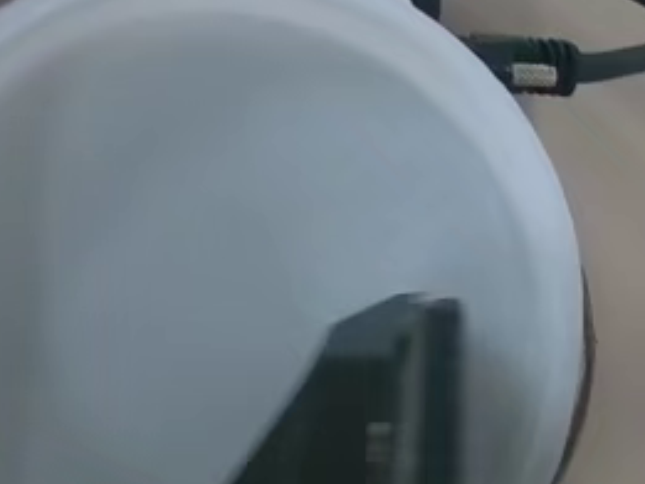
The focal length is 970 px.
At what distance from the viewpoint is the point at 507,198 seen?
0.093 metres

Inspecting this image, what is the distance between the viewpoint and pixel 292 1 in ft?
0.298

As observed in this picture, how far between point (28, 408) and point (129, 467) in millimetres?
12

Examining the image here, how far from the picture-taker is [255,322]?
4.21 inches

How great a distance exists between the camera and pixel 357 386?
2.96 inches

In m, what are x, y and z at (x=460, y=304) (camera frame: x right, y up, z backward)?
(0.013, -0.006, -0.088)

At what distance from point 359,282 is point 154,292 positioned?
0.069ft

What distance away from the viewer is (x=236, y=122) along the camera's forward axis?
98mm

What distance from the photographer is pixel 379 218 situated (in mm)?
98

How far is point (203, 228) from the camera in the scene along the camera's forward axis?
0.104 m

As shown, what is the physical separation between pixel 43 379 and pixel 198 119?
0.095 ft

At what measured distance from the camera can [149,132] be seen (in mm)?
97

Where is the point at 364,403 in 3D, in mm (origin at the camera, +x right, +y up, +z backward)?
(3, -12, -73)

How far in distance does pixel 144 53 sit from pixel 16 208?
0.019m

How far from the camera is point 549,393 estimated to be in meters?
0.089

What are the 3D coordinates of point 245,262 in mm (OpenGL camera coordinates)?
(-8, -2, -105)
